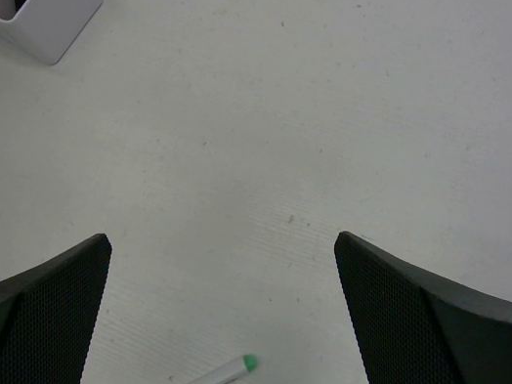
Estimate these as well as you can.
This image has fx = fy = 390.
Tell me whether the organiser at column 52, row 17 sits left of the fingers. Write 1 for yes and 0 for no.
1
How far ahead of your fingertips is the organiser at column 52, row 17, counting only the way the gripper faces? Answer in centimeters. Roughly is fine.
Approximately 26 centimeters.
